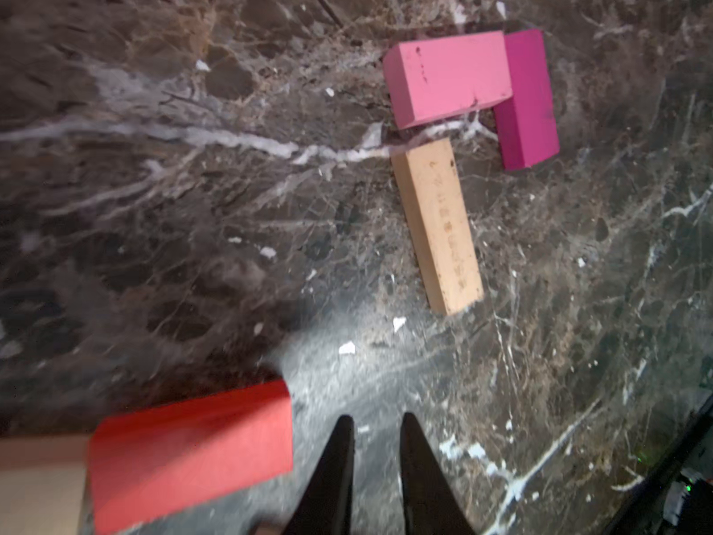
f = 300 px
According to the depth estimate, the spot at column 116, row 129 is 3.9 in from the camera.
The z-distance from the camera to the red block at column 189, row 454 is 4.2 in.
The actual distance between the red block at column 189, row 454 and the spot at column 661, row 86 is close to 14.6 in.
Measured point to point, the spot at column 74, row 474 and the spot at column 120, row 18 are 5.2 in apart.
